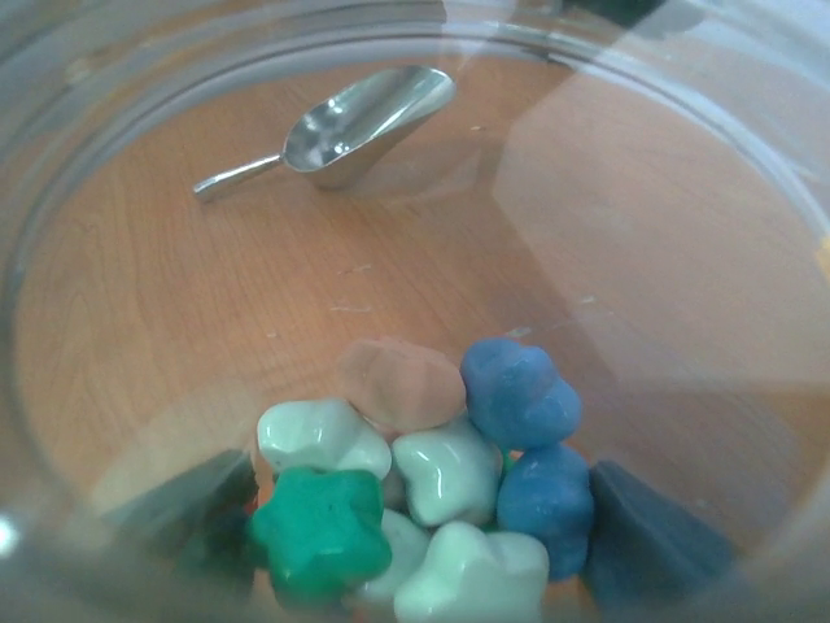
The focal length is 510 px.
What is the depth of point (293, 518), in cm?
7.3
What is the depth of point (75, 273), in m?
0.294
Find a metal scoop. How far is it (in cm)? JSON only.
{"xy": [341, 136], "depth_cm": 33.5}
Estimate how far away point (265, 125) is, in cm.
43.1
